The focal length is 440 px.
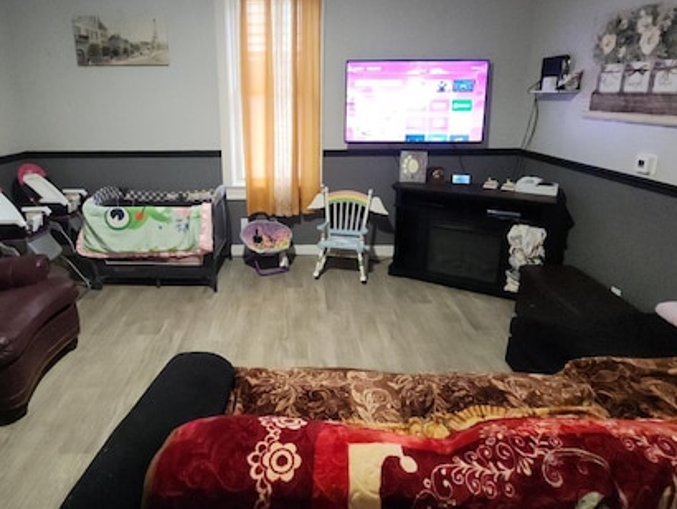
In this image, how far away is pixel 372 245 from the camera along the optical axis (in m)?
4.03

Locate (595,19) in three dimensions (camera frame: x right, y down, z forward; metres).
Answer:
(1.60, -1.50, 2.86)

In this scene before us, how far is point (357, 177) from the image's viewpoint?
3.80 metres

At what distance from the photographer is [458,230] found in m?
3.46

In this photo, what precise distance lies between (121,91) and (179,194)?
0.98 m

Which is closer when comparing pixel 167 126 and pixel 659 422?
pixel 659 422

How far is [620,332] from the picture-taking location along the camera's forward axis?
2.10m

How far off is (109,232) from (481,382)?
2.63 metres

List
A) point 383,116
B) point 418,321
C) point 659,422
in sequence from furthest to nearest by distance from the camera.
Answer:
point 383,116 → point 418,321 → point 659,422

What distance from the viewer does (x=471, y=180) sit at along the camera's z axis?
12.4 feet

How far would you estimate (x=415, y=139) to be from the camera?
11.8ft

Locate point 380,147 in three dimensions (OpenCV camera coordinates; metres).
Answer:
(0.33, -0.91, 3.70)

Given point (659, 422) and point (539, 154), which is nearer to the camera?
point (659, 422)

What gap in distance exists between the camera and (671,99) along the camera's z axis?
93.3 inches

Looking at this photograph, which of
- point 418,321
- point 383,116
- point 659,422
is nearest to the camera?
point 659,422

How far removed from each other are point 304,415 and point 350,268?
245 centimetres

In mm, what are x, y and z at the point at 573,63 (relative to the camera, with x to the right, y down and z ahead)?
(1574, -1310, 3092)

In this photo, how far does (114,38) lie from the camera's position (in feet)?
10.6

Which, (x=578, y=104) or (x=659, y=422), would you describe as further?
(x=578, y=104)

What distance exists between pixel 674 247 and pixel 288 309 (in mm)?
2167

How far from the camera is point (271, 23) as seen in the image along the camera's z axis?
3237 millimetres

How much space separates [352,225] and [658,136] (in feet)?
6.66

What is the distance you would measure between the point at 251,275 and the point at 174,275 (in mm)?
633
